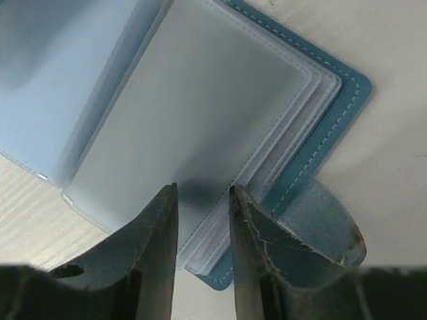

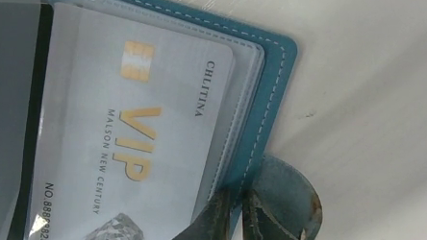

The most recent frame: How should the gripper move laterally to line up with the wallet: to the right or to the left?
left
